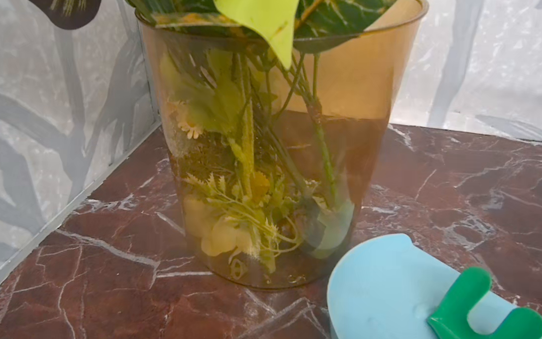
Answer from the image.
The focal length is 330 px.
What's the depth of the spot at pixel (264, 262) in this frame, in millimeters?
235 mm

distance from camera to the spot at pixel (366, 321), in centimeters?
22.3 cm

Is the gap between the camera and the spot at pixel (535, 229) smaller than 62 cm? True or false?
true

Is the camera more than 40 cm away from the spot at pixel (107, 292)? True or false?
false

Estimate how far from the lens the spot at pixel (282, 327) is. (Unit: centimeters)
22.0 cm

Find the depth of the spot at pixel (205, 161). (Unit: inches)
7.8 in

